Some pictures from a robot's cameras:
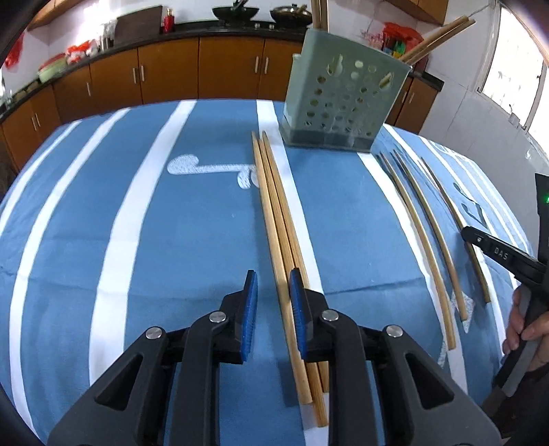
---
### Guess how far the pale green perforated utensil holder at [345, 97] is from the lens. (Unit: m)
0.199

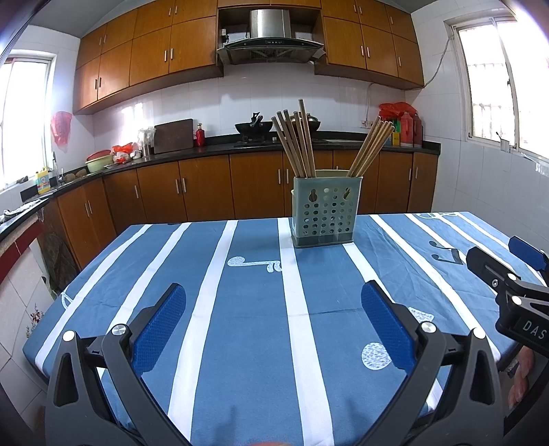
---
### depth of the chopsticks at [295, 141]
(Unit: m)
0.311

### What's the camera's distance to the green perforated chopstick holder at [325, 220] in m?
0.409

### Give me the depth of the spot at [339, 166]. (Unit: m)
1.532

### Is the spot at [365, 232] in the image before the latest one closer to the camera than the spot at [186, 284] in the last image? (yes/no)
Yes

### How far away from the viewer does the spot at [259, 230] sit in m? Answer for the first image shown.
0.161

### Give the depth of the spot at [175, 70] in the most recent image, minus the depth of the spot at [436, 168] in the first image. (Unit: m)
0.956

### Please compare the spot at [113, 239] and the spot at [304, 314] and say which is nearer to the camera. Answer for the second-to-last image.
spot at [304, 314]

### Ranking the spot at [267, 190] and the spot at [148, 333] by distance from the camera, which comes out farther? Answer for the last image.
spot at [267, 190]

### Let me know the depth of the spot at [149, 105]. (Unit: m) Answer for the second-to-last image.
0.286

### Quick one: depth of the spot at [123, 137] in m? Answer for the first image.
0.221

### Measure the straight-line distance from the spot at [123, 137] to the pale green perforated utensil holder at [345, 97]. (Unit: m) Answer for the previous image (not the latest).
0.289

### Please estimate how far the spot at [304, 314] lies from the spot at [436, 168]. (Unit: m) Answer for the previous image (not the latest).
0.404

